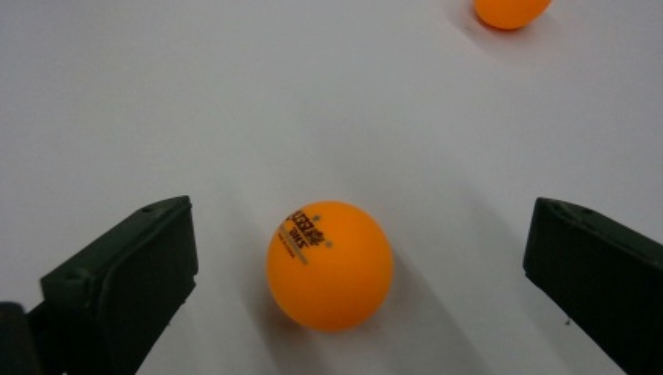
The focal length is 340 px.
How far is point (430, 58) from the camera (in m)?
0.177
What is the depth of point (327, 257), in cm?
8.9
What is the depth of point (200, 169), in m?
0.143
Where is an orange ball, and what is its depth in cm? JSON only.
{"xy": [330, 263], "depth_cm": 8.9}
